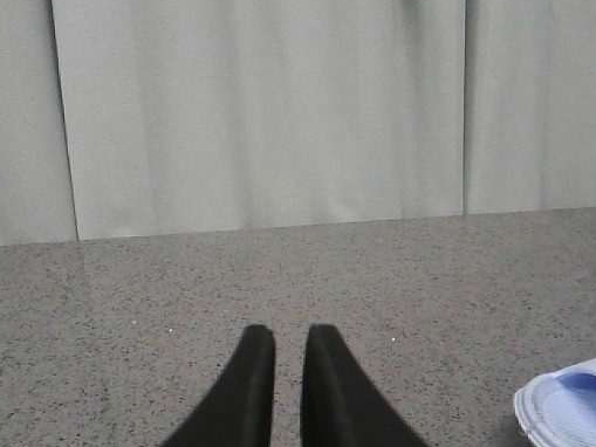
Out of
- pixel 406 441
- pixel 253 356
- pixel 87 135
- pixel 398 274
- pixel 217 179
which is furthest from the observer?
pixel 217 179

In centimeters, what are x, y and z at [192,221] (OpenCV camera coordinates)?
(-11.8, -0.2, 64.2)

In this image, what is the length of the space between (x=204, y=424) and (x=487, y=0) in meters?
0.609

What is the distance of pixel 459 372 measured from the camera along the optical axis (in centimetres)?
39.3

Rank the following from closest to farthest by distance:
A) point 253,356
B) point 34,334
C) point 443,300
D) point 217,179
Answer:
point 253,356, point 34,334, point 443,300, point 217,179

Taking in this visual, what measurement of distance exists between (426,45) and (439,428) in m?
0.406

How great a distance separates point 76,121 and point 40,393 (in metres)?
0.293

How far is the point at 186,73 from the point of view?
0.582 meters

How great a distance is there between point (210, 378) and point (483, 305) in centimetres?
22.9

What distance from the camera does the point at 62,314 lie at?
1.585 ft

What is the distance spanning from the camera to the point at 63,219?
61.8 centimetres

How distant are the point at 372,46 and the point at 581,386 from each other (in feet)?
1.276

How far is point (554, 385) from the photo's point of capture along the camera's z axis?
12.94 inches

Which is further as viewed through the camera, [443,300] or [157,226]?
[157,226]

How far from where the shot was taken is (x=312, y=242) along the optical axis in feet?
2.012

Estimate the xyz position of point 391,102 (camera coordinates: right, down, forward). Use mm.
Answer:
(102, -133, 628)

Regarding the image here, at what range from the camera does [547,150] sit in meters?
0.684

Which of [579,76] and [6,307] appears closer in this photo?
[6,307]

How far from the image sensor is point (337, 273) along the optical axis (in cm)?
54.2

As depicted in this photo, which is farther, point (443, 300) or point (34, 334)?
point (443, 300)

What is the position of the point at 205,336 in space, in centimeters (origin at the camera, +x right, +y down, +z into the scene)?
(-7.1, 8.6, 44.4)

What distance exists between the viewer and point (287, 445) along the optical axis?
331 millimetres

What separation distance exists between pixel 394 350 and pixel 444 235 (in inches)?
9.20
